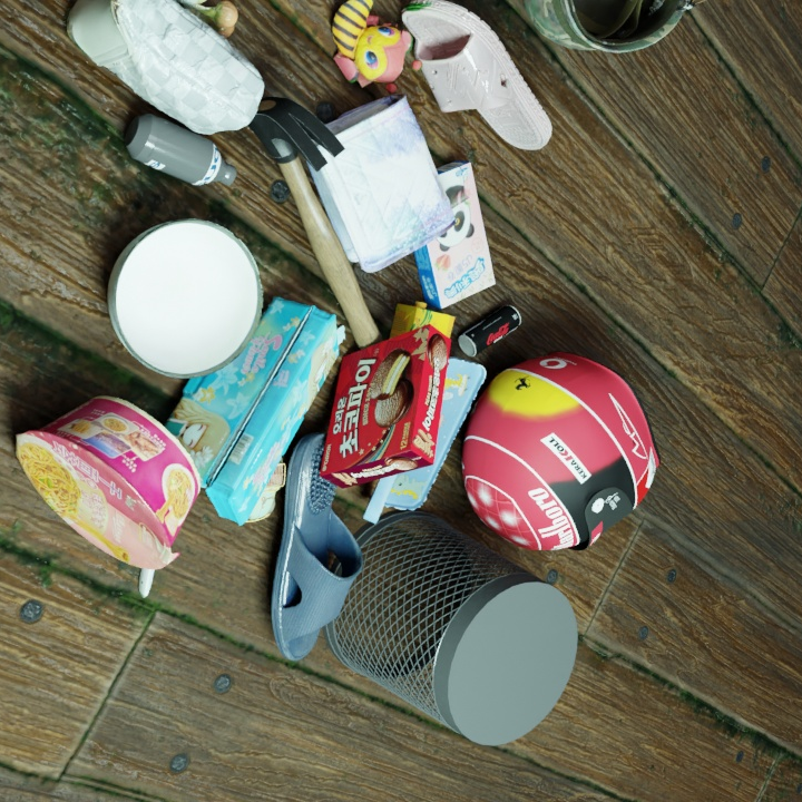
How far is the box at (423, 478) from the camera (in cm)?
119.3
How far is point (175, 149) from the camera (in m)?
0.968
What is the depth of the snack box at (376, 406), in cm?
110.3
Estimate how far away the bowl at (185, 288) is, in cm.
100.2
